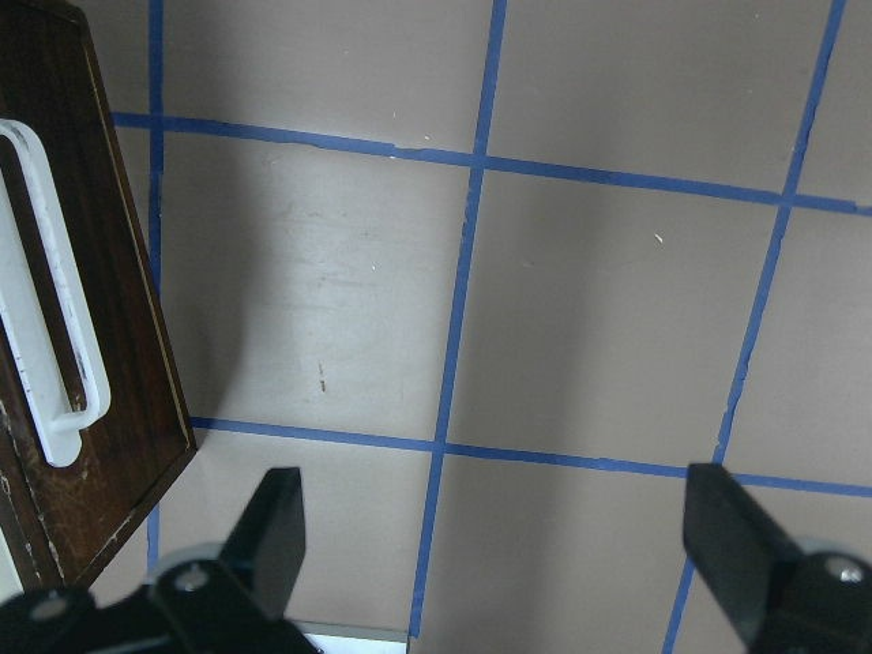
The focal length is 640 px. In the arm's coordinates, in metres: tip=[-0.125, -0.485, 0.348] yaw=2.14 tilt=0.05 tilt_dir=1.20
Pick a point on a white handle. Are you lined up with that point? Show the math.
White handle: pixel (59, 423)
Going straight down, the gripper lands at: (458, 264)
Gap right in the picture ≈ -0.216 m
Gap up in the picture ≈ -0.053 m
Picture right, in the arm's axes = (cos(yaw), sin(yaw)) = (cos(2.14), sin(2.14)) = (-0.539, 0.842)
Picture up, in the arm's axes = (-sin(yaw), cos(yaw)) = (-0.842, -0.539)
Move = gap right × picture right + gap up × picture up = -0.216 × (-0.539, 0.842) + (-0.053) × (-0.842, -0.539) = (0.161, -0.153) m
New position = tip + move = (-0.125, -0.485) + (0.161, -0.153) = (0.036, -0.638) m
Distance to move = √(0.161² + (-0.153)²) = 0.222 m
Lined up (within 0.02 m)? 0.222 ≥ 0.02, so no
